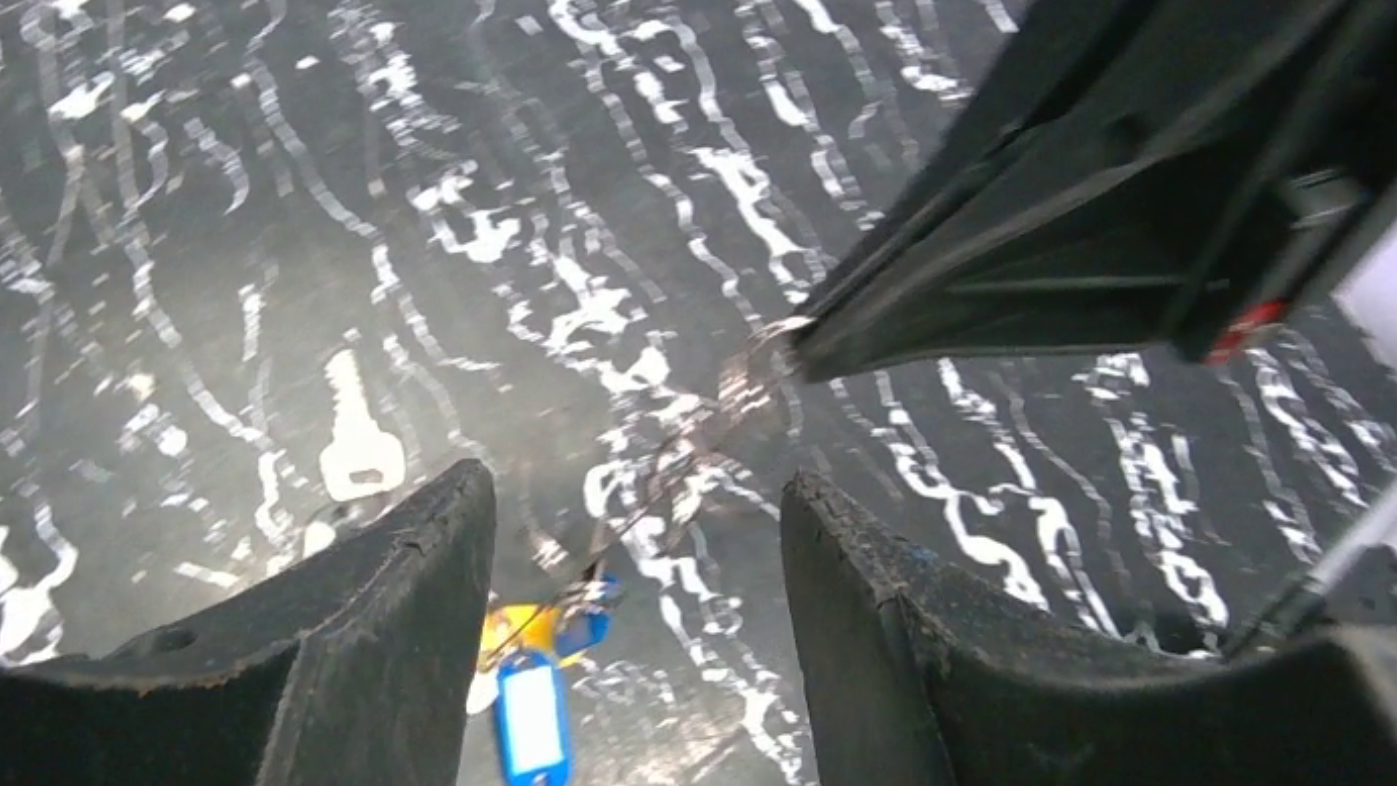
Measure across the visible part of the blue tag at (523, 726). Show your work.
Physical span ≈ 2.4 cm
Opposite edges: (498, 729), (569, 723)
Apparent span = √((569 - 498)² + (729 - 723)²) = 71 px
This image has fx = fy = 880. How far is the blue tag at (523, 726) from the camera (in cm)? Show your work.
Depth = focal length · physical span / apparent span = 880 · 2.4 / 71 = 29.7 cm
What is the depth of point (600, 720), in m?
0.302
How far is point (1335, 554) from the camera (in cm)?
48.4
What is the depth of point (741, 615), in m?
0.336
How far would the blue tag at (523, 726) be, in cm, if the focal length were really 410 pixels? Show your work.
Depth = focal length · physical span / apparent span = 410 · 2.4 / 71 = 13.9 cm
